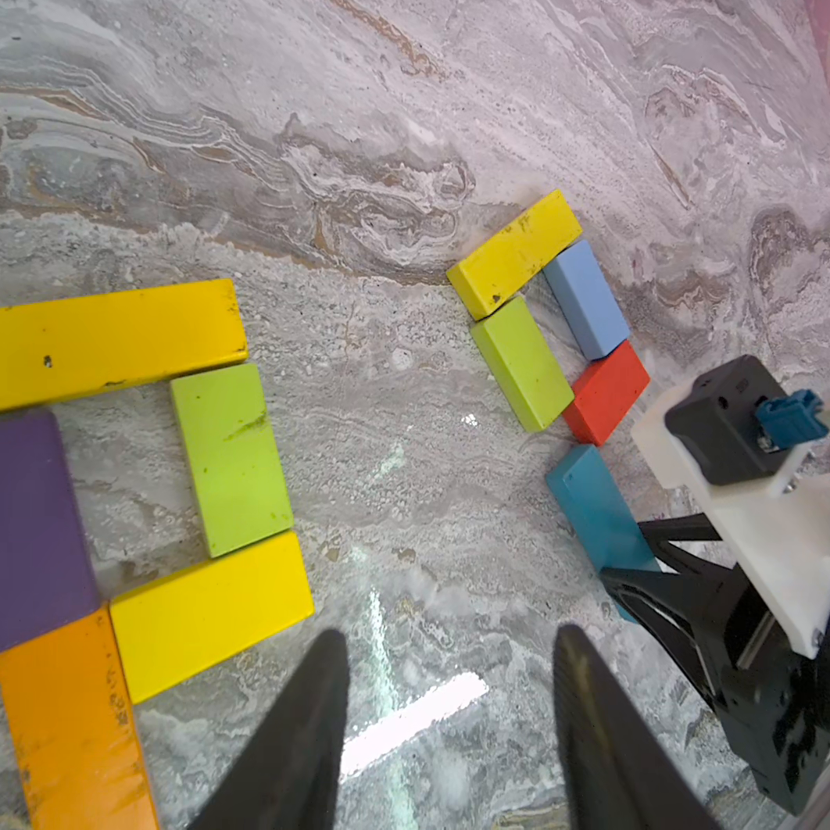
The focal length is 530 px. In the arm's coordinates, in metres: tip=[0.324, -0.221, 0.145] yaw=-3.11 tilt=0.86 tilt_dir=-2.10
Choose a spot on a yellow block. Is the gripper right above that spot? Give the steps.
Yellow block: pixel (44, 352)
Where the gripper would land: (283, 568)
Error right in the image ≈ -0.080 m
Error up in the image ≈ 0.067 m
Image right, in the arm's axes = (cos(yaw), sin(yaw)) = (cos(-3.11), sin(-3.11)) = (-1.000, -0.032)
Image up, in the arm's axes = (-sin(yaw), cos(yaw)) = (0.032, -1.000)
Move = error right × image right + error up × image up = -0.080 × (-1.000, -0.032) + 0.067 × (0.032, -1.000) = (0.082, -0.064) m
Target = tip + move = (0.324, -0.221) + (0.082, -0.064) = (0.406, -0.285) m
Length of the move = √(0.082² + (-0.064)²) = 0.104 m
Lined up (within 0.02 m)? 0.104 ≥ 0.02, so no
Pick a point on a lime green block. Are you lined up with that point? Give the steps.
Lime green block: pixel (220, 398)
Where the gripper would land: (283, 568)
Error right in the image ≈ -0.026 m
Error up in the image ≈ 0.057 m
Image right, in the arm's axes = (cos(yaw), sin(yaw)) = (cos(-3.11), sin(-3.11)) = (-1.000, -0.032)
Image up, in the arm's axes = (-sin(yaw), cos(yaw)) = (0.032, -1.000)
Move = error right × image right + error up × image up = -0.026 × (-1.000, -0.032) + 0.057 × (0.032, -1.000) = (0.028, -0.056) m
Target = tip + move = (0.324, -0.221) + (0.028, -0.056) = (0.352, -0.277) m
Length of the move = √(0.028² + (-0.056)²) = 0.063 m
Lined up (within 0.02 m)? 0.063 ≥ 0.02, so no
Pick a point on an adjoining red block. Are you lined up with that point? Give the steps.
Adjoining red block: pixel (611, 385)
Where the gripper would land: (283, 568)
Error right in the image ≈ 0.177 m
Error up in the image ≈ 0.078 m
Image right, in the arm's axes = (cos(yaw), sin(yaw)) = (cos(-3.11), sin(-3.11)) = (-1.000, -0.032)
Image up, in the arm's axes = (-sin(yaw), cos(yaw)) = (0.032, -1.000)
Move = error right × image right + error up × image up = 0.177 × (-1.000, -0.032) + 0.078 × (0.032, -1.000) = (-0.175, -0.084) m
Target = tip + move = (0.324, -0.221) + (-0.175, -0.084) = (0.149, -0.305) m
Length of the move = √((-0.175)² + (-0.084)²) = 0.194 m
Lined up (within 0.02 m)? 0.194 ≥ 0.02, so no
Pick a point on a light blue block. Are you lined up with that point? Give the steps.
Light blue block: pixel (575, 277)
Where the gripper would land: (283, 568)
Error right in the image ≈ 0.153 m
Error up in the image ≈ 0.134 m
Image right, in the arm's axes = (cos(yaw), sin(yaw)) = (cos(-3.11), sin(-3.11)) = (-1.000, -0.032)
Image up, in the arm's axes = (-sin(yaw), cos(yaw)) = (0.032, -1.000)
Move = error right × image right + error up × image up = 0.153 × (-1.000, -0.032) + 0.134 × (0.032, -1.000) = (-0.149, -0.139) m
Target = tip + move = (0.324, -0.221) + (-0.149, -0.139) = (0.175, -0.360) m
Length of the move = √((-0.149)² + (-0.139)²) = 0.204 m
Lined up (within 0.02 m)? 0.204 ≥ 0.02, so no
